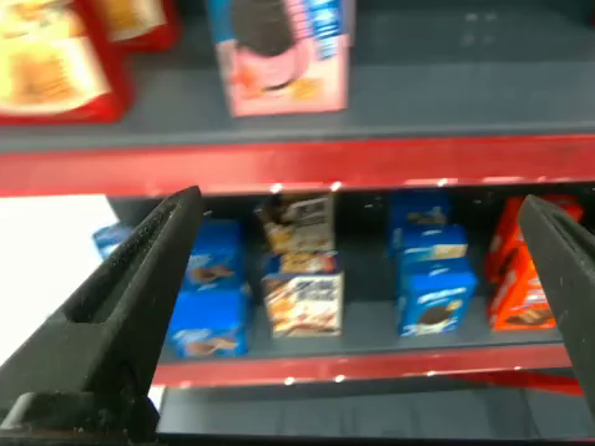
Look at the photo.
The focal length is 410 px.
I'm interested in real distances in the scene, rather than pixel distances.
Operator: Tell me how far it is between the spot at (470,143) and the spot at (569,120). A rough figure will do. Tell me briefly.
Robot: I'd say 93 mm.
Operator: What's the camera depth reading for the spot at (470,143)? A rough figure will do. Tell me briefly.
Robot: The depth is 324 mm.
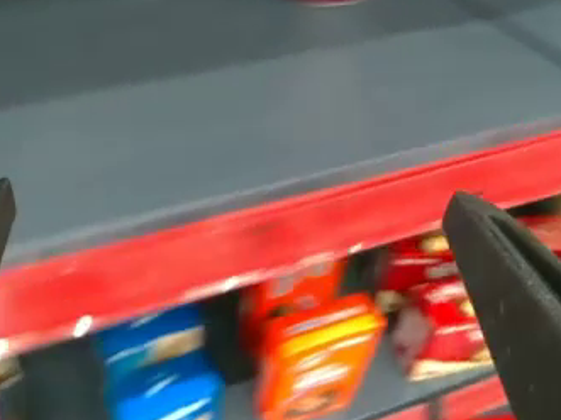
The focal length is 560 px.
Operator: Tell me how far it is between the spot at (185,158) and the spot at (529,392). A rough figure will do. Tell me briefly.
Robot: I'd say 229 mm.
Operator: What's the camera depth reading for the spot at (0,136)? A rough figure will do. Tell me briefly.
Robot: The depth is 298 mm.
